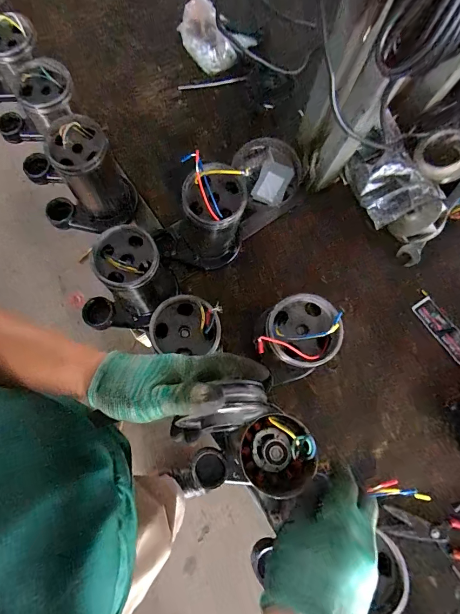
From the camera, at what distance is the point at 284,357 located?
0.443 m

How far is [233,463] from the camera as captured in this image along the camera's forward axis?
54.4 centimetres

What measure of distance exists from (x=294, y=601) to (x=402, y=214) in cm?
59.1

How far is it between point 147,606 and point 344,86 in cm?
160.3

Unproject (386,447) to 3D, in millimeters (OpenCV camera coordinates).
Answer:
(252, 227, 613)

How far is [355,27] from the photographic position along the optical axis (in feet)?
1.392

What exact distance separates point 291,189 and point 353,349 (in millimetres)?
317

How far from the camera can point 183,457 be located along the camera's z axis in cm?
123.0

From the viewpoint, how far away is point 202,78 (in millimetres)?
727

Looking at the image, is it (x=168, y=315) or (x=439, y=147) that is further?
(x=439, y=147)

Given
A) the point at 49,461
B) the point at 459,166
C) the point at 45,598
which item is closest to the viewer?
the point at 45,598

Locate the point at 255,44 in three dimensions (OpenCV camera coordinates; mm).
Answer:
(55, -602, 755)

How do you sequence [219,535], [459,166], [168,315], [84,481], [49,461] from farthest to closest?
[219,535], [459,166], [168,315], [84,481], [49,461]

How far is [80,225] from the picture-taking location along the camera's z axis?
612 mm

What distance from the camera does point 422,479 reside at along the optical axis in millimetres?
599

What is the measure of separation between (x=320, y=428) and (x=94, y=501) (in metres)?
0.385

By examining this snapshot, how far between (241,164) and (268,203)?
0.310 feet

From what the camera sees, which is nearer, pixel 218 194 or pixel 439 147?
pixel 218 194

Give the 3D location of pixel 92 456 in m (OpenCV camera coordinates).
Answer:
(-0.149, 0.157, 0.362)

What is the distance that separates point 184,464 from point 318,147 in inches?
42.52

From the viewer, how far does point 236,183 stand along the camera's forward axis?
0.486 meters

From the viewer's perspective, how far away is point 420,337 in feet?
2.127

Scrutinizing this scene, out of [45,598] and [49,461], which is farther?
[49,461]
